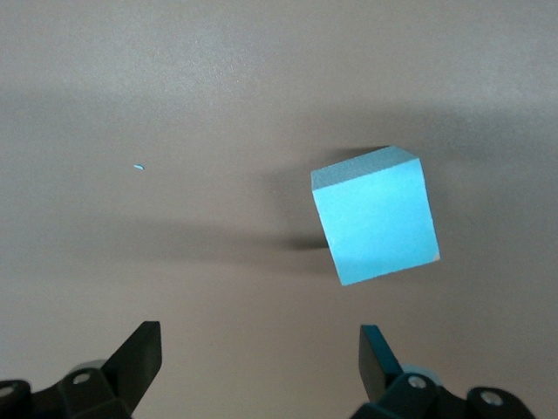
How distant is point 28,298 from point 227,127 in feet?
0.764

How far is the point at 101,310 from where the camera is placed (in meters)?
0.290

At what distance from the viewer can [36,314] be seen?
29.6 cm

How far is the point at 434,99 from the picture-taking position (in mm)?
218

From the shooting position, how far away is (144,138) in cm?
23.9

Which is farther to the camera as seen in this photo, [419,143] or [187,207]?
[187,207]

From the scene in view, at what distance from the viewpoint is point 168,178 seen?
248 mm

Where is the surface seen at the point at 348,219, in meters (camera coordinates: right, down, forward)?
(0.037, 0.003, 0.187)

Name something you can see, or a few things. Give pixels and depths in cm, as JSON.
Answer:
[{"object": "light blue cube", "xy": [376, 215], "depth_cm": 18.5}]

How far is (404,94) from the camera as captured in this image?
0.219 metres

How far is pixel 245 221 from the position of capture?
0.254 m

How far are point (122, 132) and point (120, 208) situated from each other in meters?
0.058

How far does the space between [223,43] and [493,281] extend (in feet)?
0.850

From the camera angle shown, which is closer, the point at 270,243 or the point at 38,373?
the point at 270,243

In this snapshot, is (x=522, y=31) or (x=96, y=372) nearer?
(x=96, y=372)

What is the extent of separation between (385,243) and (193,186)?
0.464 ft

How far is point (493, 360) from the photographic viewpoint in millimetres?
278

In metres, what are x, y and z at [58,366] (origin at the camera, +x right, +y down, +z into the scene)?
(-0.209, 0.143, 0.313)
